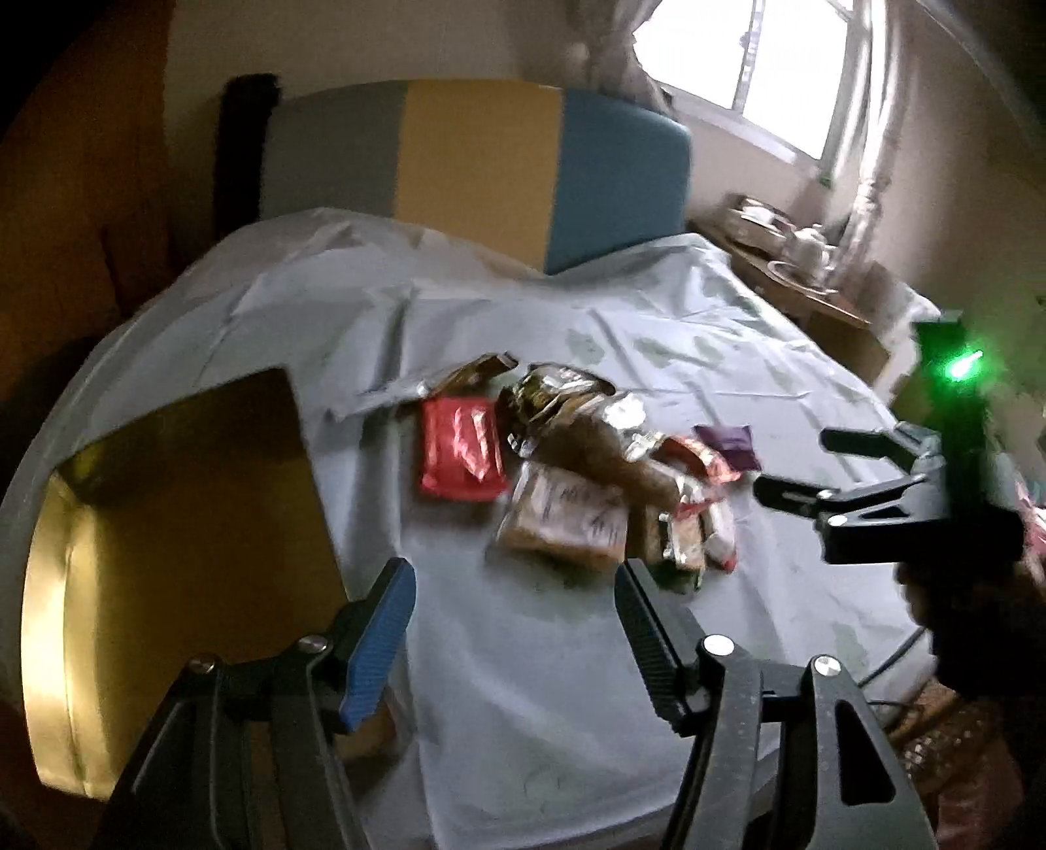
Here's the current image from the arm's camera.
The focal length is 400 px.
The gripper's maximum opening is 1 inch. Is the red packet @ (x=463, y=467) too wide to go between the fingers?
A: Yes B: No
A
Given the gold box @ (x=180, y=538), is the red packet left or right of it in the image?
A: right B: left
A
